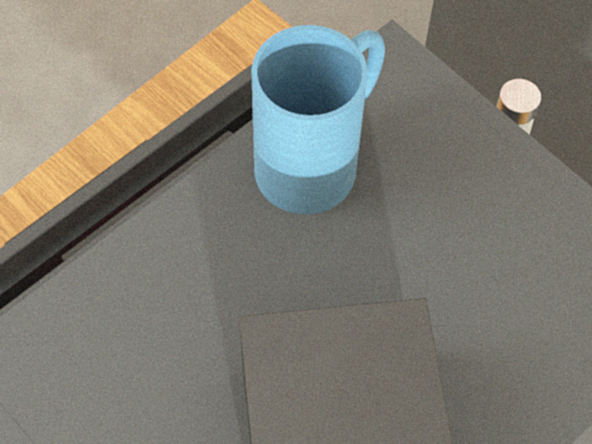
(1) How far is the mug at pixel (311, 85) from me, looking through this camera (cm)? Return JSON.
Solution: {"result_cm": 73.3}
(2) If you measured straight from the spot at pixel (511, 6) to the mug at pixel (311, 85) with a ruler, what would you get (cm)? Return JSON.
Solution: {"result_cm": 83.1}
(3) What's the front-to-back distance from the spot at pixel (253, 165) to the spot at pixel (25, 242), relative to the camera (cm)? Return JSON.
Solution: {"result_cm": 15.3}
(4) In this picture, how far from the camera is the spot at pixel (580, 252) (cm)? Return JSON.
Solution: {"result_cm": 74.0}
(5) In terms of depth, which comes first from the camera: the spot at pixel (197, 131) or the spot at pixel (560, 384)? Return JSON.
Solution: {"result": "spot at pixel (560, 384)"}
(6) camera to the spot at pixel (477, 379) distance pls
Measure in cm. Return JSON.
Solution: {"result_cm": 69.8}
